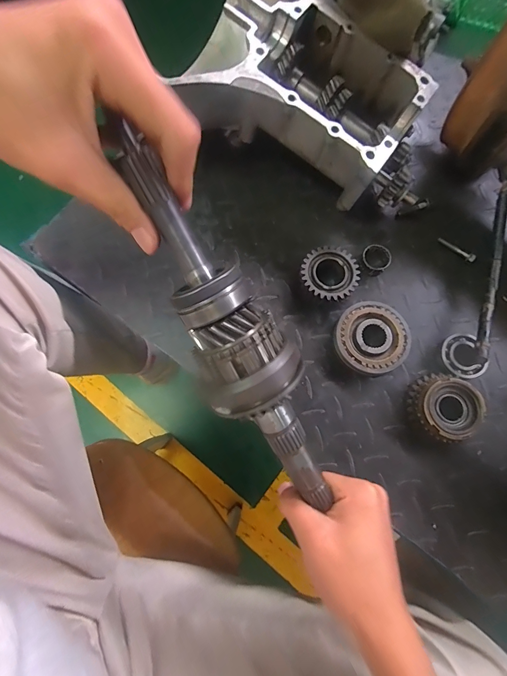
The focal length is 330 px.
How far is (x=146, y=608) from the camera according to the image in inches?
16.33

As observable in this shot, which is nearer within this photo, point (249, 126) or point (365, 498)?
point (365, 498)

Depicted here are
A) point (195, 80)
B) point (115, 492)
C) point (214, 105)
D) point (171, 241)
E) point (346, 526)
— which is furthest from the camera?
point (115, 492)

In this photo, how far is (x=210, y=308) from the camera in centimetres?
18.6

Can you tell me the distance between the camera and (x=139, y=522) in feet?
1.873

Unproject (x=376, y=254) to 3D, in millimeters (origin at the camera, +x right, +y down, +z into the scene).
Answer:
(149, -101, 406)

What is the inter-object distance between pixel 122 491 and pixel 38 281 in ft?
1.292

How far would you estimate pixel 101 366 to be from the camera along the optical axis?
1.816 ft

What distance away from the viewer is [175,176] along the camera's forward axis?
17.3 cm

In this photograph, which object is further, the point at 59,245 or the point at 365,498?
the point at 59,245

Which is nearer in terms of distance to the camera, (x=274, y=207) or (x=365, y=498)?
(x=365, y=498)

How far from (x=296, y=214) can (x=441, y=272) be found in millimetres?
189

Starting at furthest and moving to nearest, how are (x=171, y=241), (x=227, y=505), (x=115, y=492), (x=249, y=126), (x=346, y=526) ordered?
(x=227, y=505), (x=115, y=492), (x=249, y=126), (x=346, y=526), (x=171, y=241)

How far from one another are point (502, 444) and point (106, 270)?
1.577 feet

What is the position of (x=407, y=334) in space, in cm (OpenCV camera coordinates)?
(16.7, -0.4, 36.2)

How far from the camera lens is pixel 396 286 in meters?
0.402

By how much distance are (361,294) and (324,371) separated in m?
0.104

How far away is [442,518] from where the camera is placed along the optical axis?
0.336 meters

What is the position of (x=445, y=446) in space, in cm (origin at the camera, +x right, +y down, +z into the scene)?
(20.2, 11.4, 35.1)

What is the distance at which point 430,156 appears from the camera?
0.451 m

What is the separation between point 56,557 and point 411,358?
1.514 feet

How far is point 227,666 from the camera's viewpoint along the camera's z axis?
1.153 ft

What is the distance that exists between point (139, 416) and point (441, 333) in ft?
2.879
